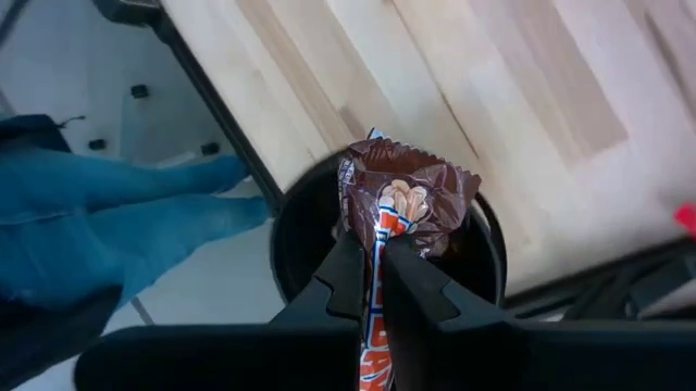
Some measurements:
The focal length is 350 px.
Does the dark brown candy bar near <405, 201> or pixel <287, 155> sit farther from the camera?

pixel <287, 155>

